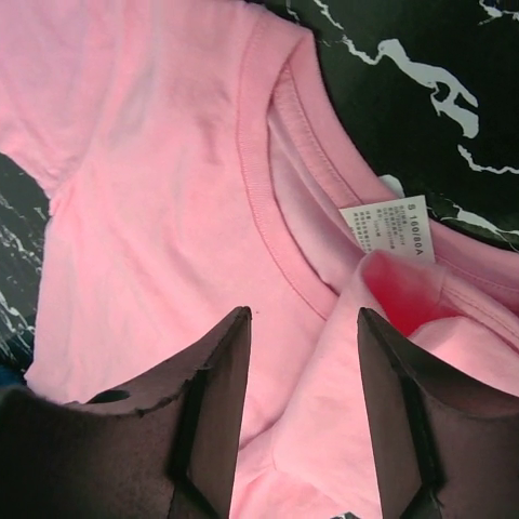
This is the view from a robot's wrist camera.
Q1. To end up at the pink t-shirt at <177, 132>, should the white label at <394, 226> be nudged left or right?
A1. Left.

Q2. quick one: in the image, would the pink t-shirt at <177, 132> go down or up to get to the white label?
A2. Down.

